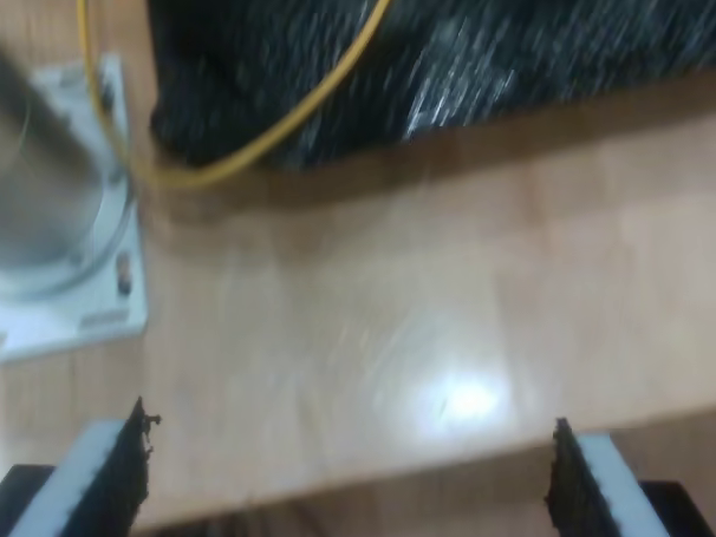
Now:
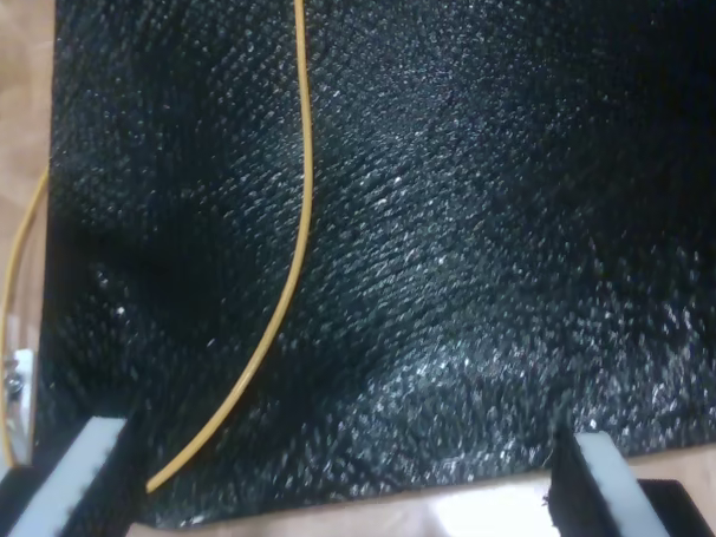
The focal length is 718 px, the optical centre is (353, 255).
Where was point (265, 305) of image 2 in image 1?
out of view
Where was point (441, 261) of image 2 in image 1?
out of view
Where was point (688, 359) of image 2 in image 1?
out of view
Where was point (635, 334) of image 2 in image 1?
out of view
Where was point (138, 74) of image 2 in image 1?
out of view
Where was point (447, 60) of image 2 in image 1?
out of view
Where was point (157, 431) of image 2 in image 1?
[292, 87]
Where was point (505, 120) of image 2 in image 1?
out of view
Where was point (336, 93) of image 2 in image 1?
out of view
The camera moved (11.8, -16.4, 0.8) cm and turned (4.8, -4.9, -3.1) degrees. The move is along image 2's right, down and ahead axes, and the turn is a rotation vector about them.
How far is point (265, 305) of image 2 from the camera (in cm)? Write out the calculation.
Match in image 1: out of view, so can't triangulate
Depth ≈ 43.7 cm
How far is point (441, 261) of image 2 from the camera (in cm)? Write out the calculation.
Match in image 1: out of view, so can't triangulate
Depth ≈ 43.7 cm
